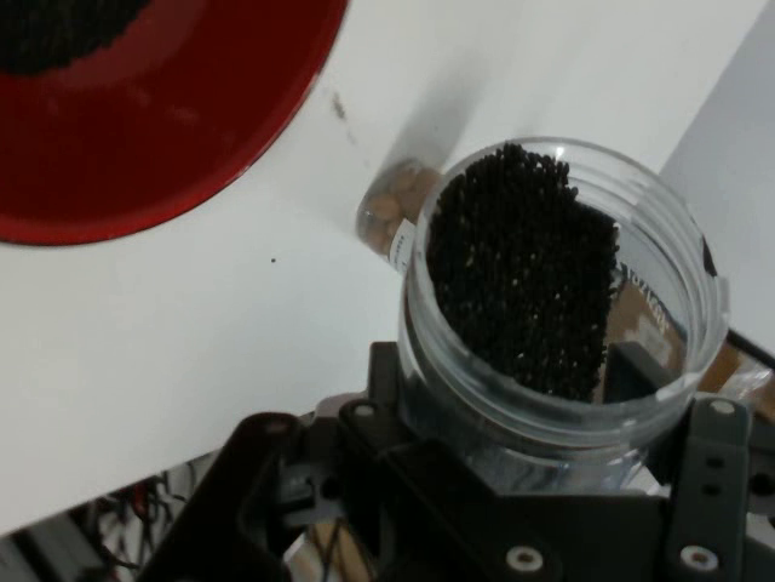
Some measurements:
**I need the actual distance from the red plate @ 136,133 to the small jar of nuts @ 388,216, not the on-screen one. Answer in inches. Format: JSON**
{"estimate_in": 7.8}

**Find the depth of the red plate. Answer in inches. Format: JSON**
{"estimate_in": 9.7}

